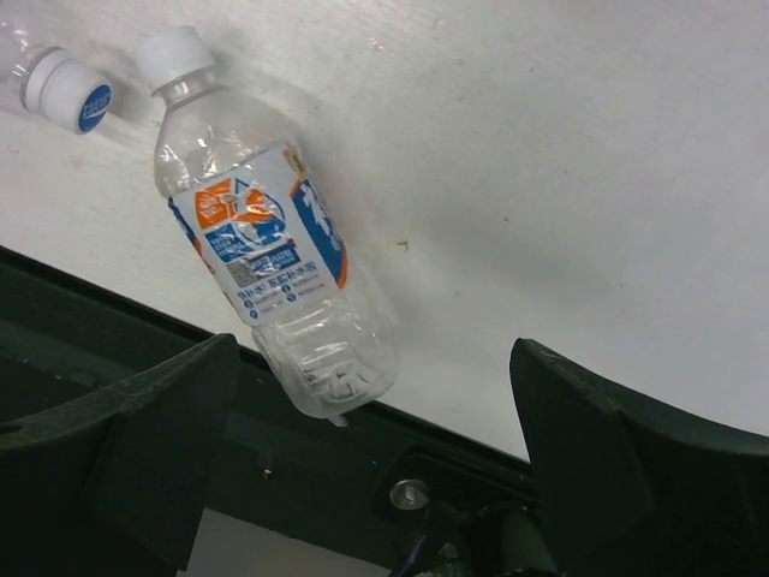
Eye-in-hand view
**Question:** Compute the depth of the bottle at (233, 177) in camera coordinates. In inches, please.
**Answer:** 7.8 inches

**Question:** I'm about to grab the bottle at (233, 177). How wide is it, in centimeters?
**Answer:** 6.2 centimeters

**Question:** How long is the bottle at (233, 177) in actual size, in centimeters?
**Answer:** 19.3 centimeters

